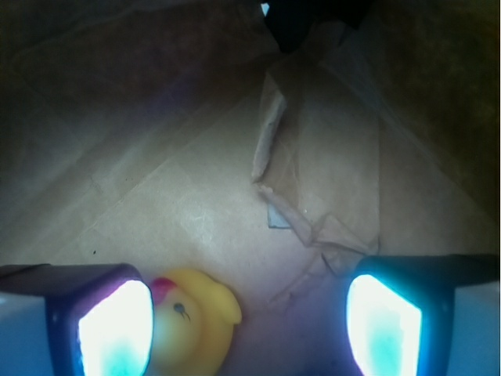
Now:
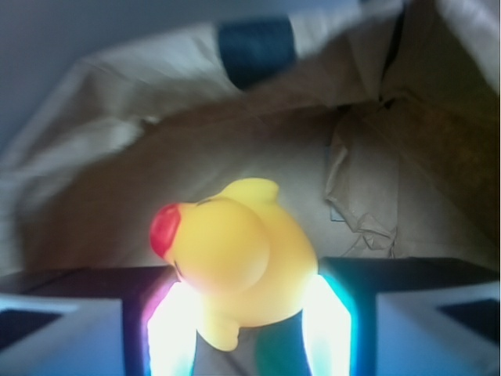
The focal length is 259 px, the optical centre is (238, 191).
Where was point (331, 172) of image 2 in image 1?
[259, 140]
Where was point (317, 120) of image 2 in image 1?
[249, 67]
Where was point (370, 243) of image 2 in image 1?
[334, 265]
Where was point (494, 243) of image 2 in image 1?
out of view
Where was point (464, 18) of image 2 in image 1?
out of view
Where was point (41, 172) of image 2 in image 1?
out of view
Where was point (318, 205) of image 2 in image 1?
[249, 202]
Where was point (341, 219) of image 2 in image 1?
[286, 225]
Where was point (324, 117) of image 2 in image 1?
[260, 63]
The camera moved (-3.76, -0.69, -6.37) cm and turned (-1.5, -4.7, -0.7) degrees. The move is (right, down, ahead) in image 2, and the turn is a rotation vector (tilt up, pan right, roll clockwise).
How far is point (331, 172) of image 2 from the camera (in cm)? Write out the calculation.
In image 1: (259, 140)
Lens distortion: small
Corrected for the turn = (259, 140) rotated by (1.5, 4.7, 0.7) degrees = (281, 133)
Shift in x = 281 − 331 = -50 px
Pixels from centre = 281 − 238 = 43 px
Depth = (focal length × move right − pixels from centre × move ahead) / shift = (259 × (-3.76) − 43 × (-6.37)) / (-50) = (-973.84 − (-273.91)) / (-50) = -699.93 / (-50) = 14.0 cm
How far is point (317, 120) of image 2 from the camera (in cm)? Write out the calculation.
In image 1: (249, 67)
Lens distortion: small
Corrected for the turn = (249, 67) rotated by (1.5, 4.7, 0.7) degrees = (272, 58)
Shift in y = 58 − 120 = -62 px
Pixels from centre = 58 − 191 = -133 px
Depth = (focal length × move down − pixels from centre × move ahead) / shift = (259 × (-0.69) − (-133) × (-6.37)) / (-62) = (-178.71 − 847.21) / (-62) = -1025.92 / (-62) = 16.5 cm
